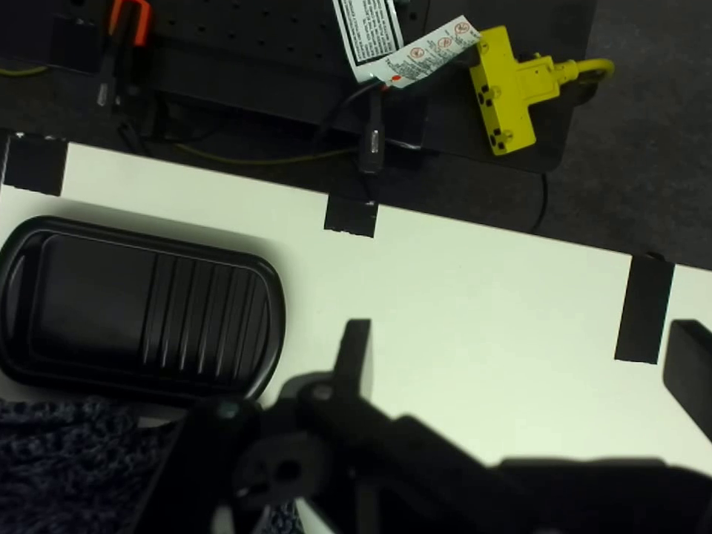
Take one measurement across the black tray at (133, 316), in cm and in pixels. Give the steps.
Real size ≈ 15.1 cm
Edge pixels: (121, 396), (148, 235)
Apparent size = √((148 - 121)² + (396 - 235)²) = 163 px
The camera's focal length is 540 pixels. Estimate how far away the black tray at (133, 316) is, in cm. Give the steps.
Distance = focal length · real size / apparent size = 540 · 15.1 / 163 = 50.0 cm
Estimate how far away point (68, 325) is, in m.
0.516
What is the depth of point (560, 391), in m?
0.581
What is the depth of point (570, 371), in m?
0.580
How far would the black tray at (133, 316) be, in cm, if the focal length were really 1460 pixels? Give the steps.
Distance = focal length · real size / apparent size = 1460 · 15.1 / 163 = 135.3 cm
